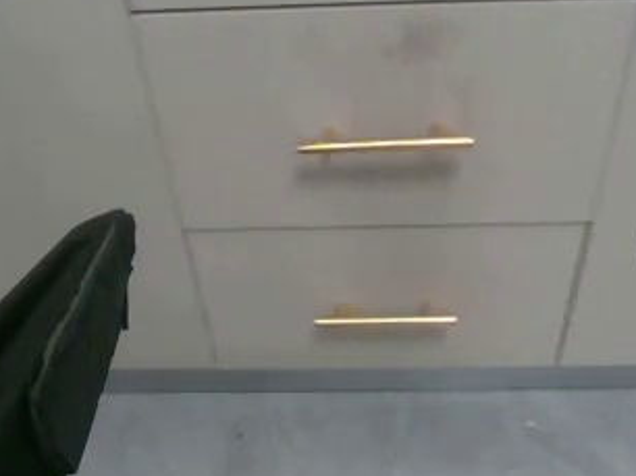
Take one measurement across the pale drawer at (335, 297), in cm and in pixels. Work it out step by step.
True span ≈ 41.6 cm
Edges: (204, 297), (566, 297)
Span in pixels = 566 - 204 = 362 px
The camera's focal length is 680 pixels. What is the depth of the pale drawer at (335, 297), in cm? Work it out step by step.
Distance = focal length · true span / span in pixels = 680 · 41.6 / 362 = 78.1 cm
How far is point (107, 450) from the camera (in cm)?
85.9
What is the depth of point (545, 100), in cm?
61.8
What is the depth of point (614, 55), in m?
0.59
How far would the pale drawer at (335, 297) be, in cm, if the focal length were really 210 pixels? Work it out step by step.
Distance = focal length · true span / span in pixels = 210 · 41.6 / 362 = 24.1 cm
